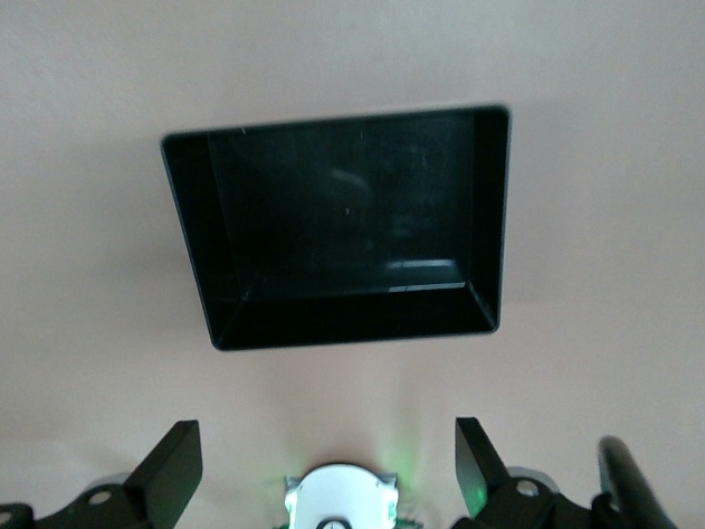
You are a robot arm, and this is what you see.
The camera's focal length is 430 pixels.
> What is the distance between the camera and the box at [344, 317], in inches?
20.7 in.
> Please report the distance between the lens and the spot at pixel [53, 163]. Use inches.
Estimated at 20.0 in.
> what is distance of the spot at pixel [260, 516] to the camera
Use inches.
It's about 29.9 in away.
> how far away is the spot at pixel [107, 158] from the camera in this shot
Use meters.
0.505 m.
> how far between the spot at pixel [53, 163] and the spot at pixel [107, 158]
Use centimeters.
6.7 cm or so.
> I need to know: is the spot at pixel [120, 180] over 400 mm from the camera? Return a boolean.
True
